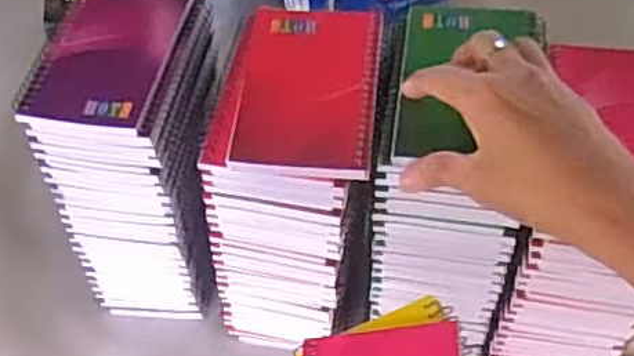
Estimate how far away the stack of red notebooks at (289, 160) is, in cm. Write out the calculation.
Opposite edges: (313, 11), (285, 355)
Physical size ~ 25.4 cm
Size in the image = sqrt((313 - 285)**2 + (355 - 11)**2) = 345 px
Focal length ~ 780 px
Distance from the camera = focal length * physical size / size in the image = 780 * 25.4 / 345 = 57.4 cm
